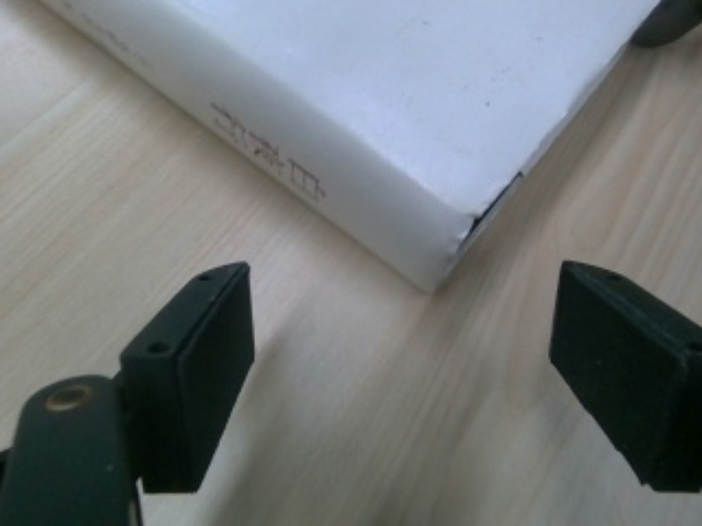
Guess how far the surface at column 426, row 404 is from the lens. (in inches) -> The depth is 4.6 inches.
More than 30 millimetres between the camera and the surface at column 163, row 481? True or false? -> True.
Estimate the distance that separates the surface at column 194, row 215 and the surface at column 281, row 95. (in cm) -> They're about 4.6 centimetres apart.
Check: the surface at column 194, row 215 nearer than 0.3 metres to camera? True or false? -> True.
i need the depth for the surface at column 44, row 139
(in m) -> About 0.142 metres.
